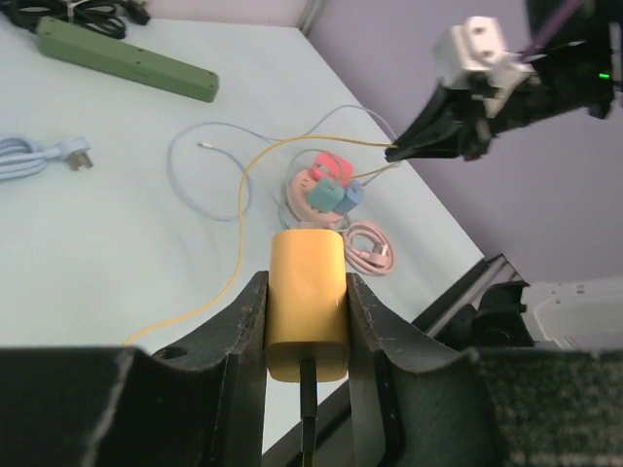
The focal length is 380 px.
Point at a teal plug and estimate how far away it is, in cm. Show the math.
Pixel: (325, 197)
Opposite edges: (315, 208), (336, 182)
Size in the image = √((336 − 315)² + (208 − 182)²) = 33 px
Real size ≈ 5.2 cm
Distance from the camera = focal length × real size / size in the image = 380 × 5.2 / 33 = 59.9 cm
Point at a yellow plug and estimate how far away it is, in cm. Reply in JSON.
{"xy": [306, 313], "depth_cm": 11.3}
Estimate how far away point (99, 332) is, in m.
0.378
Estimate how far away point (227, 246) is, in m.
0.502
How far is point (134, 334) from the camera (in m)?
0.392
